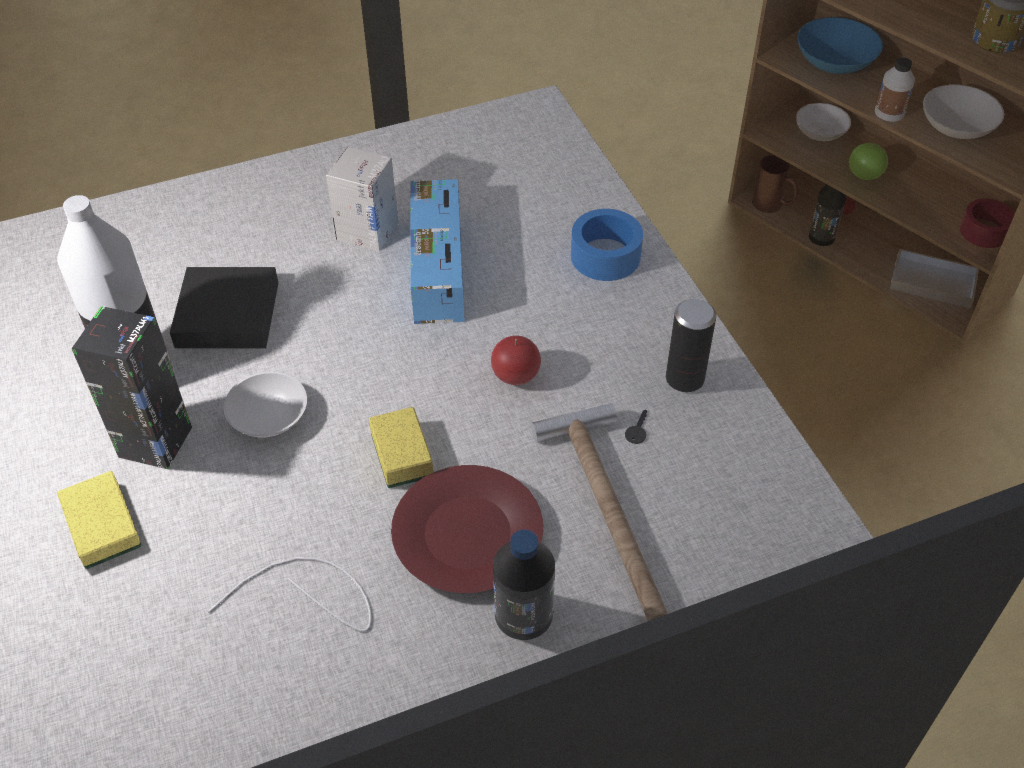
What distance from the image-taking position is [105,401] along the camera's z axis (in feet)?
4.742

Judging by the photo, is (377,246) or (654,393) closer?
(654,393)

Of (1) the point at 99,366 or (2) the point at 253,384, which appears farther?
(2) the point at 253,384

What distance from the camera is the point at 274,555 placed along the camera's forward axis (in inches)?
56.88

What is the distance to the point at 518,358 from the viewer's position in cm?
157.2

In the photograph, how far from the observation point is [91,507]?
1455 millimetres

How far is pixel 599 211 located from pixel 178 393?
2.191ft

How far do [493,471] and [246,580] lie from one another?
329 mm

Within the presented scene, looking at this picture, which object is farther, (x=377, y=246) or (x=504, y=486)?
(x=377, y=246)

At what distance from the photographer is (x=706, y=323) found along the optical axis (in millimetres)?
1507

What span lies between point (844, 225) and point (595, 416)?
1436 mm

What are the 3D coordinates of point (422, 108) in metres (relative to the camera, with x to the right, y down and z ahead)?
(-0.230, -0.709, 3.063)

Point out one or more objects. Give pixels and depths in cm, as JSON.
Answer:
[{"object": "sponge", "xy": [98, 519], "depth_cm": 144.4}, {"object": "hammer", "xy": [605, 495], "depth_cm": 146.9}]

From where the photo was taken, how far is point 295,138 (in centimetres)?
298.6

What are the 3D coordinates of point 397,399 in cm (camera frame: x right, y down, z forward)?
(-15.4, 2.1, 160.2)

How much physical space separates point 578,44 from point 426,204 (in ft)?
5.449

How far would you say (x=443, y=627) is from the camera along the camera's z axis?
1.381 metres

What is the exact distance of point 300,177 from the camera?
6.227ft
